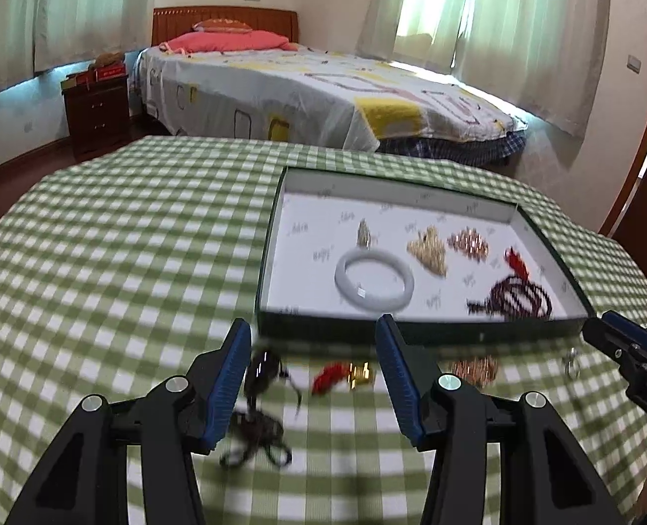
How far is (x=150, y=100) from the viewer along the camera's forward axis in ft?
4.62

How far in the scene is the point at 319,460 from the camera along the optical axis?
0.15 metres

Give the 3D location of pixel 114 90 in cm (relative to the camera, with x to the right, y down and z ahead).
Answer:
(-131.1, -107.3, 134.7)

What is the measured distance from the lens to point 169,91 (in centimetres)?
115.6

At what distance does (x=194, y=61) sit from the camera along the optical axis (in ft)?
3.37

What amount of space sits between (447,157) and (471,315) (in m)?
0.78

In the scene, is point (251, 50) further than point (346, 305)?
Yes

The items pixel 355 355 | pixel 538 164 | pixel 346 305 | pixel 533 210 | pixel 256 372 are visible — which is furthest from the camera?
pixel 538 164

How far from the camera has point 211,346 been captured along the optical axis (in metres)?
0.19

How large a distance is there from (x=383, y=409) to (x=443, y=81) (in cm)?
197.5

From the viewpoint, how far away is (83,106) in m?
1.25

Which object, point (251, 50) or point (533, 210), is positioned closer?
point (533, 210)

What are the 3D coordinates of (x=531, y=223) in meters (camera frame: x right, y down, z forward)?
(0.280, -0.049, 0.338)

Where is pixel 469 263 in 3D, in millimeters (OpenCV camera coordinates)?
(157, 2, 301)

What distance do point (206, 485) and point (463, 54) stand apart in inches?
81.08

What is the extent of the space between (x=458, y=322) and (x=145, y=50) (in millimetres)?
2361

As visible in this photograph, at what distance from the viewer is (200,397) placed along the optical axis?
71 mm

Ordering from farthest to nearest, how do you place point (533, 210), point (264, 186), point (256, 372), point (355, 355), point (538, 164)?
point (538, 164) → point (533, 210) → point (264, 186) → point (355, 355) → point (256, 372)

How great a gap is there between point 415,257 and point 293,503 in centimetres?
24.2

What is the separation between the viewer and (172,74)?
1.10m

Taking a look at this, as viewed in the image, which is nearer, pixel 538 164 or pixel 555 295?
pixel 555 295

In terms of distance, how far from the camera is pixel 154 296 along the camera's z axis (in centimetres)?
21.4

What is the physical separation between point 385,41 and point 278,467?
89.11 inches
